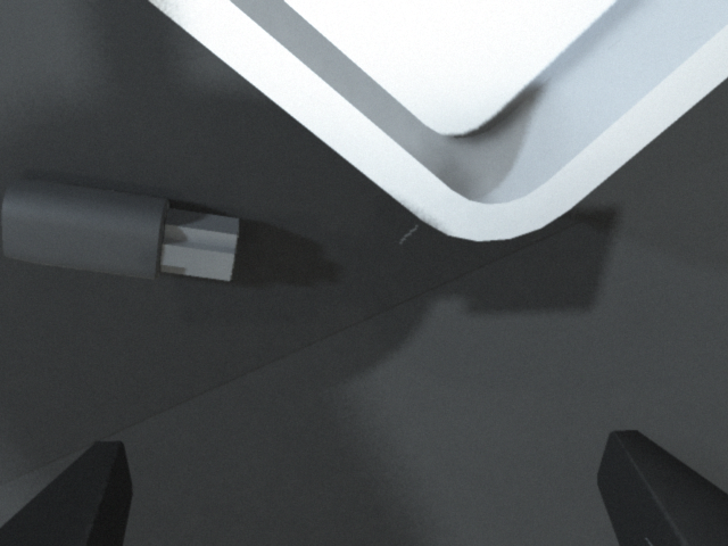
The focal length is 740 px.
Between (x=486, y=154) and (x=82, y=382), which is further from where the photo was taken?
(x=82, y=382)

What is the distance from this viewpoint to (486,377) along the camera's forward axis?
0.193m

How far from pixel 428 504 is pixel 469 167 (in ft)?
0.394

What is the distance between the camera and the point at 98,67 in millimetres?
137

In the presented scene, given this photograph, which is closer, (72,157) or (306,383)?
(72,157)

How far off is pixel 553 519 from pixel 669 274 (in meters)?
0.091

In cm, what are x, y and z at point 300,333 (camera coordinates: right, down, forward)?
(-1.5, 1.5, 17.8)

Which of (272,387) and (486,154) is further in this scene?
(272,387)

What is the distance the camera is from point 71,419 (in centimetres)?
18.7

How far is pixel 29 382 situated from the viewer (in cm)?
17.9

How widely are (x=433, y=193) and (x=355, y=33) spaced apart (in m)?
0.035

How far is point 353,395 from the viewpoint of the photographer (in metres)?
0.192

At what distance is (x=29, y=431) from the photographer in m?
0.189

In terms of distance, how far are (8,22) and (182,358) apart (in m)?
0.085

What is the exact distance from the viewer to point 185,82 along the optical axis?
0.462 ft

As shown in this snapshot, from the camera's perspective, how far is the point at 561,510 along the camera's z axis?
0.746ft

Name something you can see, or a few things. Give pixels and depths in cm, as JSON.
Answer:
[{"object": "plug", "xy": [114, 232], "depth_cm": 14.4}]

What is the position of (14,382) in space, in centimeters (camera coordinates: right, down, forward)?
(-8.6, 2.7, 17.9)
